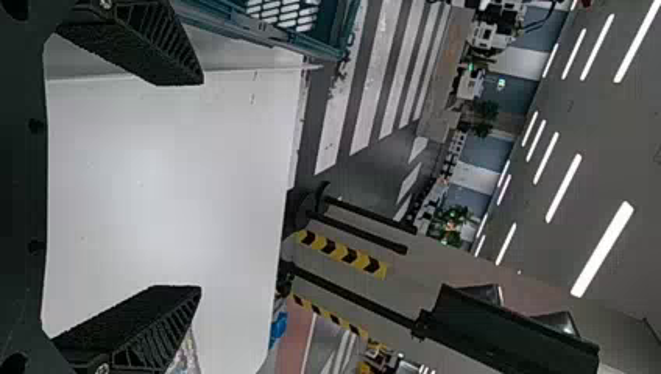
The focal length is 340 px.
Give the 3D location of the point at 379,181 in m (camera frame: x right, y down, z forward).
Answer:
(0.736, -0.058, 5.103)

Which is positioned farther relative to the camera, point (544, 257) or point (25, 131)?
point (544, 257)

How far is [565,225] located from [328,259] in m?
4.068

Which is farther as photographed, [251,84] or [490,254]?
[490,254]

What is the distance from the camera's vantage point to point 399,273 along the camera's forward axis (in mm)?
2640

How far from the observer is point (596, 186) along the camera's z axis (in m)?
4.388

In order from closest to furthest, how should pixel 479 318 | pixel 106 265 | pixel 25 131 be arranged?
pixel 25 131 → pixel 106 265 → pixel 479 318

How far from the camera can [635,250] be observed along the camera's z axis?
3036 mm

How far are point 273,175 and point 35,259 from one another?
1.782ft

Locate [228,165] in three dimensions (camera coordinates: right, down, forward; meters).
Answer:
(-0.160, -0.030, 0.528)

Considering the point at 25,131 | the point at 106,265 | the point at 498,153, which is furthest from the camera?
the point at 498,153

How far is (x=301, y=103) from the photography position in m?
2.199

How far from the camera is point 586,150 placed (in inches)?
205.70

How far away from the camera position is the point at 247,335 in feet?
2.621

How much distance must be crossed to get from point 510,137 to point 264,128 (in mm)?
15390

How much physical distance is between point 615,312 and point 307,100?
283.8cm

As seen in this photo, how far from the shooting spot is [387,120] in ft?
13.980

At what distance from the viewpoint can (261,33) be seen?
273 millimetres

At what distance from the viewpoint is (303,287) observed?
2.958m

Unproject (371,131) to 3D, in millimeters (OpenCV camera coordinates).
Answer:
(463, -606, 3816)

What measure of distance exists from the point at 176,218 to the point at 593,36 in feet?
32.055

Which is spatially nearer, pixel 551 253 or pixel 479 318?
pixel 479 318

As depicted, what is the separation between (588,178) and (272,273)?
5.437m
